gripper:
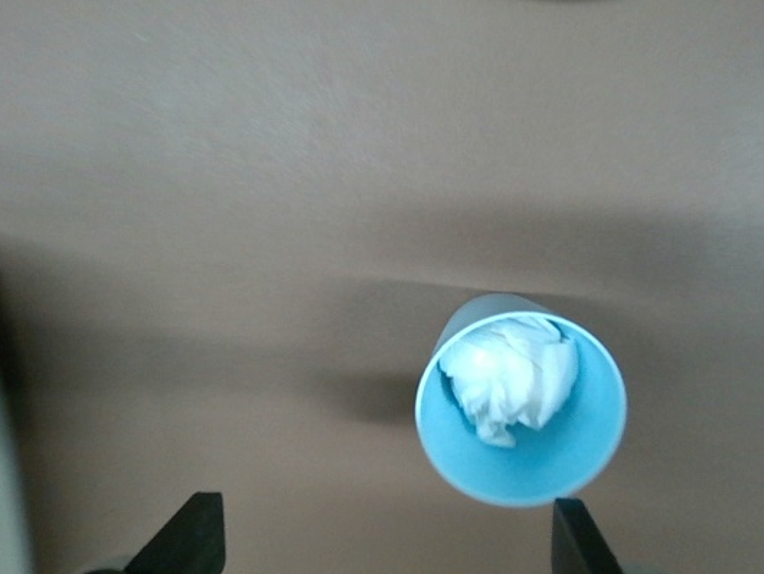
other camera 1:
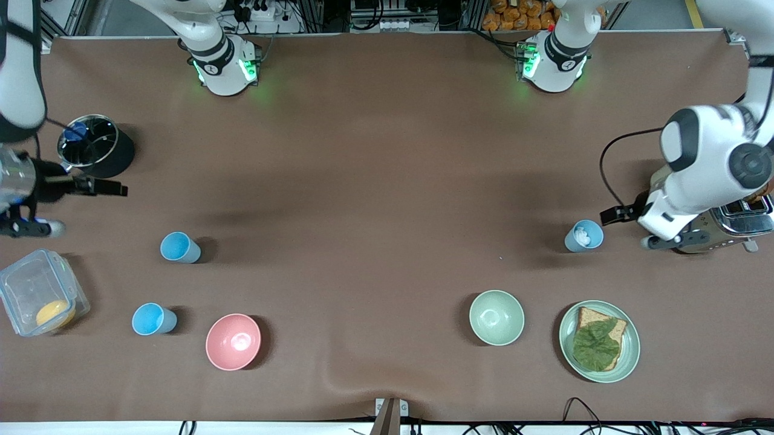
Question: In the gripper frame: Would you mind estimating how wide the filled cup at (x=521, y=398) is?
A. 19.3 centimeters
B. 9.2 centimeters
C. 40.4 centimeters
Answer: B. 9.2 centimeters

